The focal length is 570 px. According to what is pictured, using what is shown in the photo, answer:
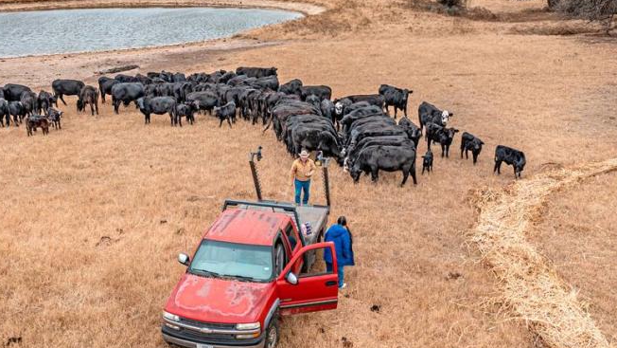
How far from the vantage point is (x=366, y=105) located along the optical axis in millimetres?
22076

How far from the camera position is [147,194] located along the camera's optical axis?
1561cm

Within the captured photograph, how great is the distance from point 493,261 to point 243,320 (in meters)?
6.08

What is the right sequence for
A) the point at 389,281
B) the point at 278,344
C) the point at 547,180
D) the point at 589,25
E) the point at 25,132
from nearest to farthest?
the point at 278,344, the point at 389,281, the point at 547,180, the point at 25,132, the point at 589,25

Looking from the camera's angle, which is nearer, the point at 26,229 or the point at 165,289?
the point at 165,289

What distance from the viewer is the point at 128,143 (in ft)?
66.7

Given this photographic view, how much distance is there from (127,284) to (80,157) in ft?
29.0

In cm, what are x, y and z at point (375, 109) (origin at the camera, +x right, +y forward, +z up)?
(255, 2181, 247)

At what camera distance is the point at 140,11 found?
64.1m

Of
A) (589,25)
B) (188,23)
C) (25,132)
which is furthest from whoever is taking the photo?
(188,23)

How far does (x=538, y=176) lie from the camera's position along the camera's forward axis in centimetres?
1721

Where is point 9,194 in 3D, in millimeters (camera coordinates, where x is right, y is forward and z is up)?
(-8398, 15752, -585)

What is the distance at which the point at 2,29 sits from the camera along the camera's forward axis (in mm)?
52021

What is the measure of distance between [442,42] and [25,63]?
95.4 ft

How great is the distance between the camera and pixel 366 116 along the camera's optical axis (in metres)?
21.1

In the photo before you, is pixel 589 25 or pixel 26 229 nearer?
pixel 26 229

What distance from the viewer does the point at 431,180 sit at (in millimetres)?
17209

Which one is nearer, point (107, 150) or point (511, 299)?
point (511, 299)

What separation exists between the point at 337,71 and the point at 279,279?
82.7 ft

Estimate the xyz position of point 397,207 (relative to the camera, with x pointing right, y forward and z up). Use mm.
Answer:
(2373, 15226, -876)

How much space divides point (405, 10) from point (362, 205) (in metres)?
42.4

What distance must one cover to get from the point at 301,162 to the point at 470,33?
36.7 meters

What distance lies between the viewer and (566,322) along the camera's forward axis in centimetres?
1007
